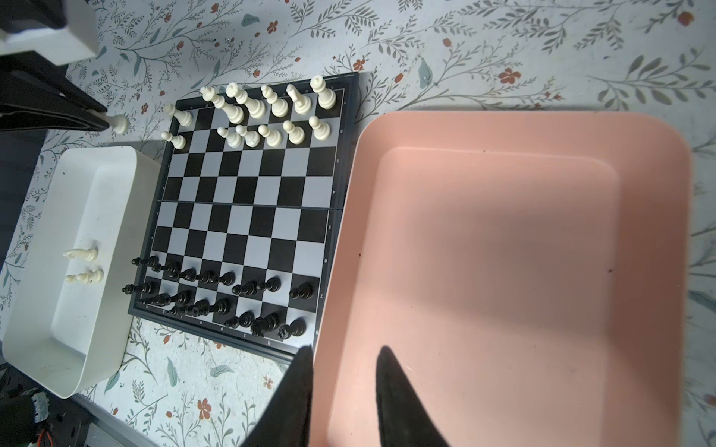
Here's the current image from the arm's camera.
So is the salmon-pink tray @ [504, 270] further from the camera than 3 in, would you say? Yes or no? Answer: Yes.
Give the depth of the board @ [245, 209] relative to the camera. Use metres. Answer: 0.253 m.
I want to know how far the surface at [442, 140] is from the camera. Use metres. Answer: 0.205 m.
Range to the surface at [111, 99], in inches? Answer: 16.7 in.
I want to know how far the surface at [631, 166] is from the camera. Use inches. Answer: 6.3 in.
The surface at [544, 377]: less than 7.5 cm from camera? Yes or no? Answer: No.
